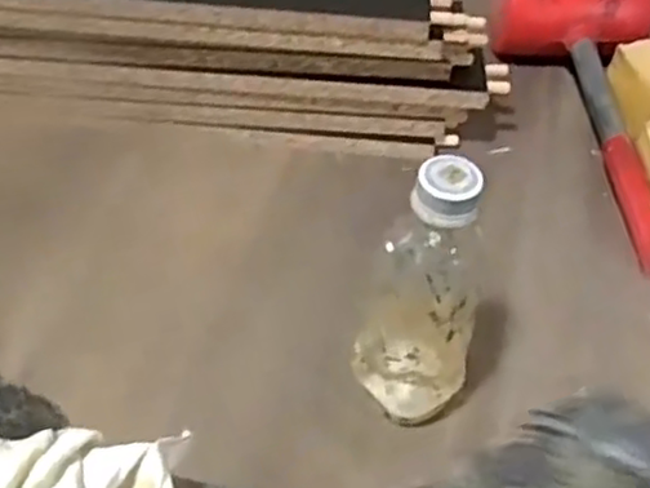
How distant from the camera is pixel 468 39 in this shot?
583mm

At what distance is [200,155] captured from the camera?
622 millimetres

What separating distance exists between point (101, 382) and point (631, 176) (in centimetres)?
38.2

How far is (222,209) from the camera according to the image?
60.0cm

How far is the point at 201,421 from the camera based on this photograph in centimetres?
46.2

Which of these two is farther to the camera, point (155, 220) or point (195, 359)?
point (155, 220)

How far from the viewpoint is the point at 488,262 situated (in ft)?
1.819

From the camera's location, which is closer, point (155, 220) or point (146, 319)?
point (146, 319)

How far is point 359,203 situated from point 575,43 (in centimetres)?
23.7

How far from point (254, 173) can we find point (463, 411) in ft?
0.783

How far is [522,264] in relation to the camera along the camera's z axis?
21.79 inches

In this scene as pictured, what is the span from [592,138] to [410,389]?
0.989ft

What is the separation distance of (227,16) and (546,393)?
0.311 metres

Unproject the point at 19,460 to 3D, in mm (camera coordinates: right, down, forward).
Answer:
(-79, 56, 221)

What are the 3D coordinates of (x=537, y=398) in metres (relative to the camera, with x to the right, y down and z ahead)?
(0.123, 0.089, 0.486)

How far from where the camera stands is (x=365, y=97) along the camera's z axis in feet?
1.969

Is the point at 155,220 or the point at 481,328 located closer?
the point at 481,328

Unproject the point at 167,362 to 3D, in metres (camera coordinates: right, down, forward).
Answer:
(-0.093, 0.069, 0.495)

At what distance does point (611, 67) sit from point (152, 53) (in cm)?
34.3

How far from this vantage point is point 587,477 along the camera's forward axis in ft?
0.613

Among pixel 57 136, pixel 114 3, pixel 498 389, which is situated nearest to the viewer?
pixel 498 389

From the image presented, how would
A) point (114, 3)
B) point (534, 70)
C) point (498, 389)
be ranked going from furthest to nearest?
point (534, 70), point (114, 3), point (498, 389)

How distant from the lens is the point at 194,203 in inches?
23.68
